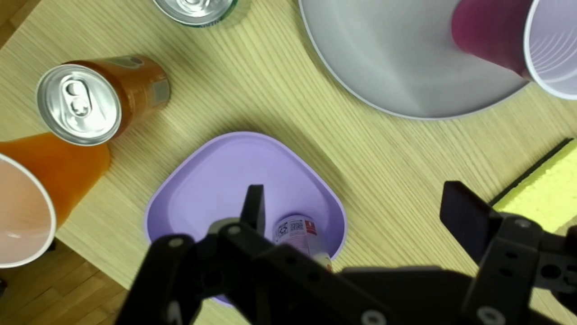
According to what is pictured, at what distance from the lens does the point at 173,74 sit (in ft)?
1.03

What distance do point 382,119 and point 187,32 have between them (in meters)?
0.20

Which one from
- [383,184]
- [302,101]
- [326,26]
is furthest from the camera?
[383,184]

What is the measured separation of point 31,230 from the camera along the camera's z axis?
255 millimetres

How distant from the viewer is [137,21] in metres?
0.30

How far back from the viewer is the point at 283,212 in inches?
14.21

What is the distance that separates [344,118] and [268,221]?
0.14 m

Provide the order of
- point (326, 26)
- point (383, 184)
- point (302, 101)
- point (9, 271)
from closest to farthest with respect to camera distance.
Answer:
point (326, 26)
point (302, 101)
point (383, 184)
point (9, 271)

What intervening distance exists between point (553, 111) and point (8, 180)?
50.9cm

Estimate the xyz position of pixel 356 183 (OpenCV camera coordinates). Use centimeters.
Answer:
(7.1, 2.3, 35.7)

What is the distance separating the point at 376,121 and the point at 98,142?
246mm

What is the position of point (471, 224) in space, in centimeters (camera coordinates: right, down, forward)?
(7.4, 2.5, 13.5)

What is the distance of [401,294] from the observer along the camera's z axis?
8.8 centimetres

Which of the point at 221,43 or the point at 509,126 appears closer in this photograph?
the point at 221,43

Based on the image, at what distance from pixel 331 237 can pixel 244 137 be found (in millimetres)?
146

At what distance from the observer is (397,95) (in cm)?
31.9

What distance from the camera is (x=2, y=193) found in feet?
0.89

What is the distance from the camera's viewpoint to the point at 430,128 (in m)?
0.34

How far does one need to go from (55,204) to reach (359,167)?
0.27m

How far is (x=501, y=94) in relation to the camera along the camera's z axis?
0.32 metres

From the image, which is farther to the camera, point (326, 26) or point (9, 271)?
point (9, 271)

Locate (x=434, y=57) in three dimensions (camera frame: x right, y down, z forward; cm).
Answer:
(13.5, -9.9, 31.1)
